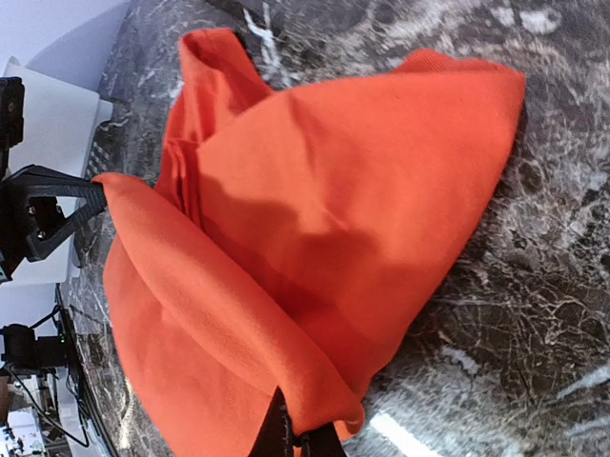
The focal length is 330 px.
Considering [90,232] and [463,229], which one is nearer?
[463,229]

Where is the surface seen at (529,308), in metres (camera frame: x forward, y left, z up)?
(0.086, -0.077, -0.026)

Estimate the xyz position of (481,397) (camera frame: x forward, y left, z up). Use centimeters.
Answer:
(9.2, -6.6, -6.0)

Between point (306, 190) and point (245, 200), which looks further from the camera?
point (245, 200)

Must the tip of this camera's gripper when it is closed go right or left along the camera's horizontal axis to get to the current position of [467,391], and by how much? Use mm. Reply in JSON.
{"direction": "right", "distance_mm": 61}

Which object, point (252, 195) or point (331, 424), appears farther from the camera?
point (252, 195)

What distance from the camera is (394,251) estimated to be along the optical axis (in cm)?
10.8

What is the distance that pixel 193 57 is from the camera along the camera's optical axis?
0.186m

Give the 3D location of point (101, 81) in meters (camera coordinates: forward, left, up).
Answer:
(0.487, 0.360, 0.273)

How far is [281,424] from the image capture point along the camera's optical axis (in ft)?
0.225

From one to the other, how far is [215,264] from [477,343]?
0.102 m

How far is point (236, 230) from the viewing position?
0.155m

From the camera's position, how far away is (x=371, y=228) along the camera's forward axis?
0.113 meters

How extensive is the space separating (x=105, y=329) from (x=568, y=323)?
0.428m

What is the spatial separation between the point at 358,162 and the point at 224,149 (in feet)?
0.246

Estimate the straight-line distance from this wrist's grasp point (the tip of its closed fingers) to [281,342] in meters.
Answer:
0.018

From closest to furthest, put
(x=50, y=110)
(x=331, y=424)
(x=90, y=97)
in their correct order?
(x=331, y=424) → (x=50, y=110) → (x=90, y=97)

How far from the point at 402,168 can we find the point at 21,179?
9.81 inches

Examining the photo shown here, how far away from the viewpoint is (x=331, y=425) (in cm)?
6.8

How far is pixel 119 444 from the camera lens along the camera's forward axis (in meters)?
0.330

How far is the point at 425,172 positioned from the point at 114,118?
420 millimetres

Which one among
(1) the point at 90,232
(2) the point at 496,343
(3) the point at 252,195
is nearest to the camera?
(2) the point at 496,343

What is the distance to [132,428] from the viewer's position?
291mm

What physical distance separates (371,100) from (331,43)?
0.062 metres

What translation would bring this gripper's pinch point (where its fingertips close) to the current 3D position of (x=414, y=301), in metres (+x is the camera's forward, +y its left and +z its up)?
(0.012, -0.040, 0.027)

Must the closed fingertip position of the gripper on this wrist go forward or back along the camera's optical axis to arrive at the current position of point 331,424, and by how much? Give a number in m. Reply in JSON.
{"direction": "back", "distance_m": 0.025}

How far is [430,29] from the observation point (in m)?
0.113
